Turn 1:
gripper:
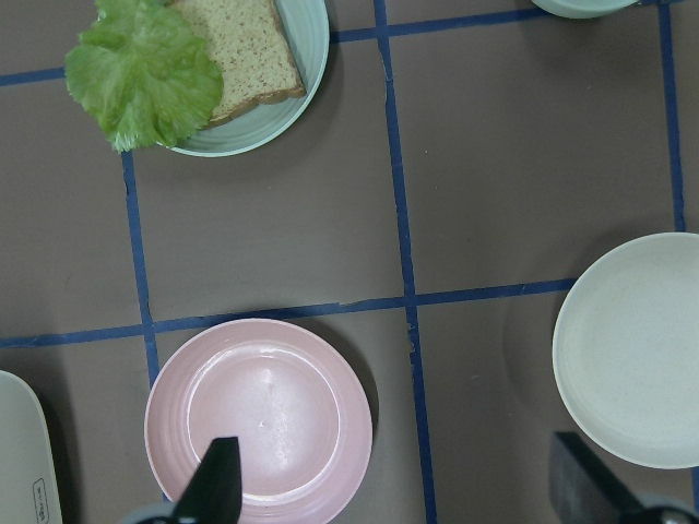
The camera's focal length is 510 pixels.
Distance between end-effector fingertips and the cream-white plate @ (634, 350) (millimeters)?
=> about 375 millimetres
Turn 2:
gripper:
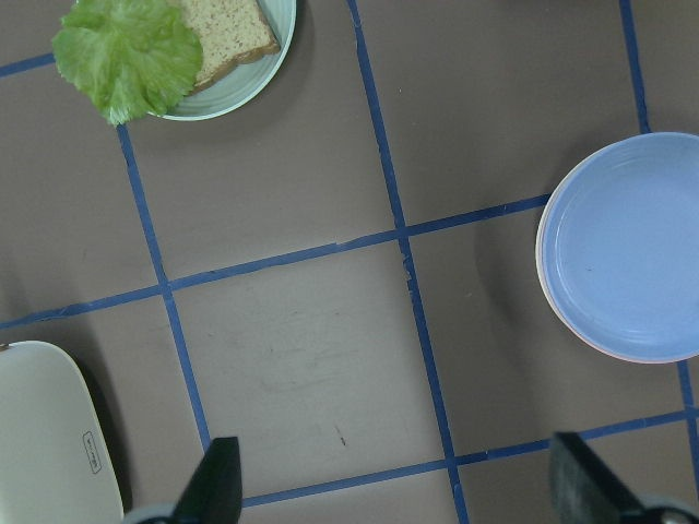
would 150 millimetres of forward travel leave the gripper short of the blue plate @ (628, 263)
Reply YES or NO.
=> YES
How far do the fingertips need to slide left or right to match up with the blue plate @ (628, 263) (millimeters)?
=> right by 248 millimetres
